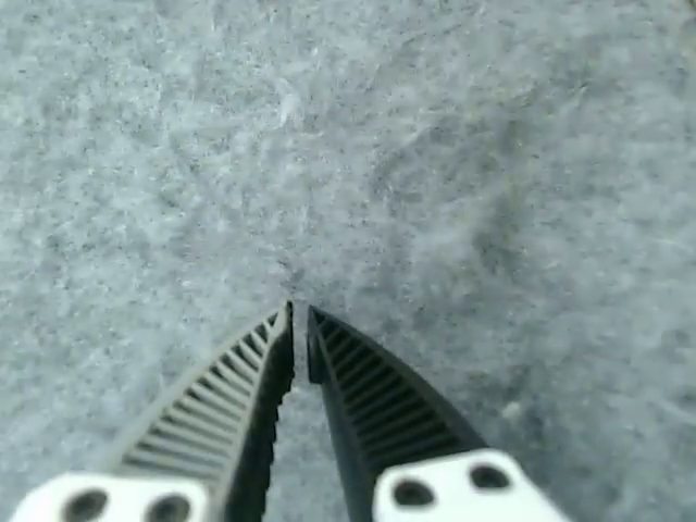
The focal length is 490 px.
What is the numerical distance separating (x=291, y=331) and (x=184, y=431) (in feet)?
0.136

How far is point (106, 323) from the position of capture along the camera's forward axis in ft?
0.485

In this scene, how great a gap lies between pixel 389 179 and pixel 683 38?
10.4 cm

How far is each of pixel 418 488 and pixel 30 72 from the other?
0.593 ft

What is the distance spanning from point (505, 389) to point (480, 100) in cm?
8.8

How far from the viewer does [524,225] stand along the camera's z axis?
0.145 m

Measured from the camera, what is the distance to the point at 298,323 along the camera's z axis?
0.476 ft

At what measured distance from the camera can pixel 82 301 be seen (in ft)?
0.494

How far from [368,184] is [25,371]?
118mm

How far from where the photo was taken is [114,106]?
0.532 feet

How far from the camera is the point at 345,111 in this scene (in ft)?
0.512

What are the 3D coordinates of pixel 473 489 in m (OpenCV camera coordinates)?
(0.019, 0.034, 0.073)

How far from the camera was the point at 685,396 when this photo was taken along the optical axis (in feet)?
0.438

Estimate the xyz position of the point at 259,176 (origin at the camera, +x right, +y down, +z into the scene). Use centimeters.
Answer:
(-2.7, -2.7, 15.4)

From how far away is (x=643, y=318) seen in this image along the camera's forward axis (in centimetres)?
13.8

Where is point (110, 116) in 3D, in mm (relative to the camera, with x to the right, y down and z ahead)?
(-78, -48, 162)

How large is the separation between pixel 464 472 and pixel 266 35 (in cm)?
14.6

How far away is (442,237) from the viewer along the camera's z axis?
0.146 meters
